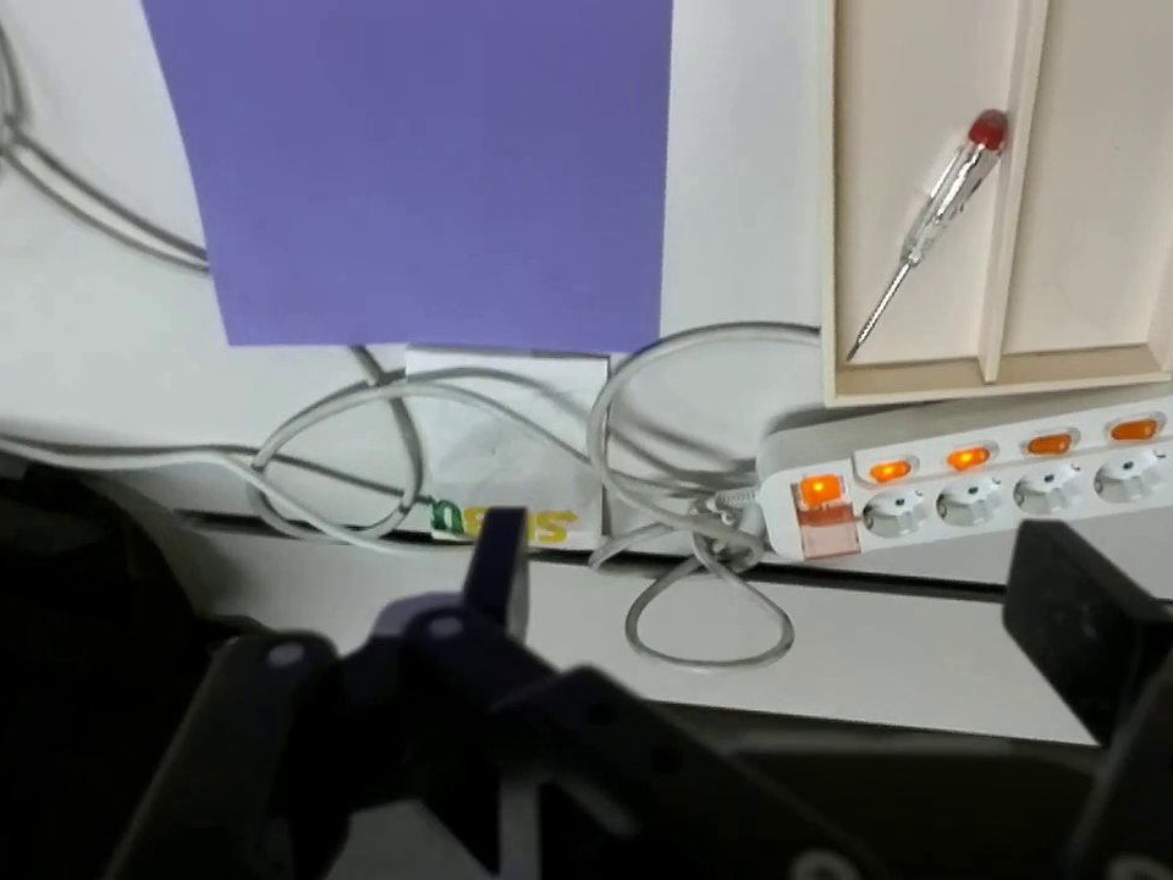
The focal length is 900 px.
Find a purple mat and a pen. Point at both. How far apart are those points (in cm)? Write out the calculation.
Purple mat: pixel (438, 172), depth ≈ 47.7 cm
Pen: pixel (932, 223), depth ≈ 44.5 cm
Gap across the image ≈ 25.4 cm
Depth gap = 47.7 - 44.5 = 3.2 cm
Straight-line distance = sqrt(gap across the image^2 + depth gap^2) = sqrt(25.4^2 + 3.2^2) = 25.6 cm
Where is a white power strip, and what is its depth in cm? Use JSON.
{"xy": [1070, 472], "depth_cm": 50.3}
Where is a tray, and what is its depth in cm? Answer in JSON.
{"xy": [913, 391], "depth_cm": 48.8}
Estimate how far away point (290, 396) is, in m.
0.578
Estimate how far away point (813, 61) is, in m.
0.421
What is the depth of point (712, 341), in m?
0.520
